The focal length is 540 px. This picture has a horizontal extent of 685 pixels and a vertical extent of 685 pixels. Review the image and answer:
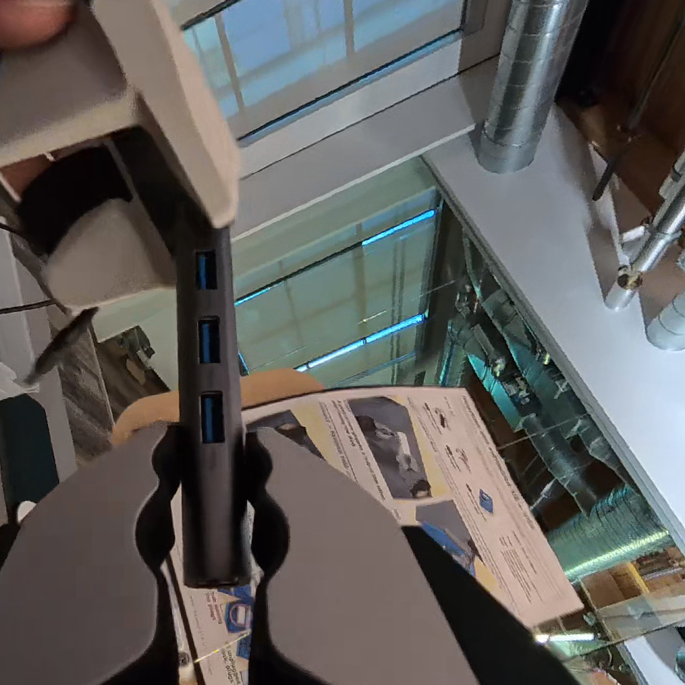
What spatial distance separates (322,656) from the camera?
0.215ft

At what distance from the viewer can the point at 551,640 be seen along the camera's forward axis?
4.68 metres

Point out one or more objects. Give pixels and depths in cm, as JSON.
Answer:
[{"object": "dark USB hub", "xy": [208, 347], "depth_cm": 12.6}, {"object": "instruction board", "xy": [436, 486], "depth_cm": 58.9}]

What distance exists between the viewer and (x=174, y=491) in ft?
0.39

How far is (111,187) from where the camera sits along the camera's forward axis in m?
0.19

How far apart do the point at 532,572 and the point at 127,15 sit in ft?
2.01

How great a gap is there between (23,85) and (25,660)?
5.09 inches

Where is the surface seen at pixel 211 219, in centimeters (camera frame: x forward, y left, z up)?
(12.8, 3.1, 2.6)

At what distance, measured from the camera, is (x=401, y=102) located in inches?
152.59

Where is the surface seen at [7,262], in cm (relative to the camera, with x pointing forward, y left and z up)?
(49.3, 32.1, 7.7)

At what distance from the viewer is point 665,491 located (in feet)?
8.91

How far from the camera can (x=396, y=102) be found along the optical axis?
3871 millimetres

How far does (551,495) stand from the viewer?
4.93 meters
